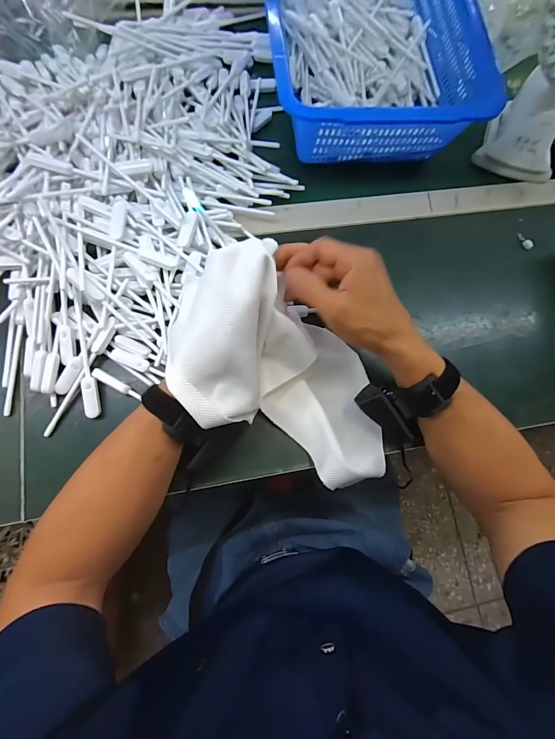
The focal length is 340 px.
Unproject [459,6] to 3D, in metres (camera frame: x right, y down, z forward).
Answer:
(0.235, -0.469, 0.432)

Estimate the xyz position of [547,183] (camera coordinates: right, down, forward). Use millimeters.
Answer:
(384, -265, 476)

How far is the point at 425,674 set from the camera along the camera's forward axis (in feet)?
0.643

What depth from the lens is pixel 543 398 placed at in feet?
1.346

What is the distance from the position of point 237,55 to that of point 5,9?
0.290 meters

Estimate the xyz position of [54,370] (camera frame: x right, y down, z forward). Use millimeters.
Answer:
(-240, 1, 361)

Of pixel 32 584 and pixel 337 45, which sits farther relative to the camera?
pixel 337 45

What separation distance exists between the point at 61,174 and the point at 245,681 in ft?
1.658

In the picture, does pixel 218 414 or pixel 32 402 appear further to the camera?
pixel 32 402

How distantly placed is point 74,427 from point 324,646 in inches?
12.30

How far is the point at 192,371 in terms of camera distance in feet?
0.945

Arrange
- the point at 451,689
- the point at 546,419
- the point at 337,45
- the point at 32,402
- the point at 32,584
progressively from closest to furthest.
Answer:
the point at 451,689
the point at 32,584
the point at 32,402
the point at 546,419
the point at 337,45

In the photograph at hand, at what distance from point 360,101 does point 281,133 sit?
118 millimetres

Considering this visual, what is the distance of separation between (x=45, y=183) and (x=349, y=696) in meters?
0.524

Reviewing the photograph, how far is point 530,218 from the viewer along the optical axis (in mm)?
461

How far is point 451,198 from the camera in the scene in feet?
1.535

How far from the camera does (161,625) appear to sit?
1.522 ft

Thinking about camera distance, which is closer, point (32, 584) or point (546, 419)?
point (32, 584)

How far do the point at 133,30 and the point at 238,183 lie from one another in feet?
0.787

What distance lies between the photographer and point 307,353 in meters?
0.353

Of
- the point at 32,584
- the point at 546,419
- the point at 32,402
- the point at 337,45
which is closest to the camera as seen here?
the point at 32,584

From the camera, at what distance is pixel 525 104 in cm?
45.0

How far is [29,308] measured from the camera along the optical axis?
0.367 metres
